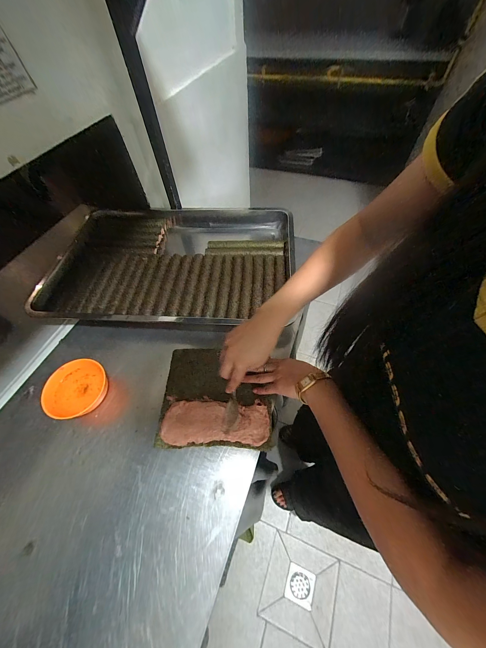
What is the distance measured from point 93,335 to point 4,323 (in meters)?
0.185

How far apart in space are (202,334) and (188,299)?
88 millimetres

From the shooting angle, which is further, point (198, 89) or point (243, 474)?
point (198, 89)

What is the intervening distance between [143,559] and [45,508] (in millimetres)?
174

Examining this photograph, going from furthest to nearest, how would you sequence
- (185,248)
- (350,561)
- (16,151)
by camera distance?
(350,561), (185,248), (16,151)

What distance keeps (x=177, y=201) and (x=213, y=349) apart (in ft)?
1.719

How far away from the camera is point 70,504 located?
0.366 metres

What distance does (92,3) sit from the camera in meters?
0.474

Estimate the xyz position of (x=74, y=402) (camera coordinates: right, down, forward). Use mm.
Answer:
(-311, 144, 437)

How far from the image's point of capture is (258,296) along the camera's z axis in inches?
20.53

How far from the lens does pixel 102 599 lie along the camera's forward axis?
31.1cm

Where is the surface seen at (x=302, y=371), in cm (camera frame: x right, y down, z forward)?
(9.3, 7.5, 37.4)

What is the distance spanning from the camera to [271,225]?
682 mm

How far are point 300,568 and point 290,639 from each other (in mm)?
180

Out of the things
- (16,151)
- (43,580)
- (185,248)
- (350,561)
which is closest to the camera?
(43,580)

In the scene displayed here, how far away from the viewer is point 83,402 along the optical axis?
43.5 cm

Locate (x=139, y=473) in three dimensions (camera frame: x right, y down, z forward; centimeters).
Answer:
(-16.7, 24.2, 38.4)

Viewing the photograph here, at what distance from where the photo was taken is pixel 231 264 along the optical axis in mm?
588

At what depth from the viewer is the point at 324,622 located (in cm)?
82.8

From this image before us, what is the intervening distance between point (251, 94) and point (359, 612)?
201.9cm

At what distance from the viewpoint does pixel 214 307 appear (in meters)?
0.519

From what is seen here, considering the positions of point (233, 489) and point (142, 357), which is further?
point (142, 357)

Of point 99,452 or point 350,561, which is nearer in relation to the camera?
point 99,452
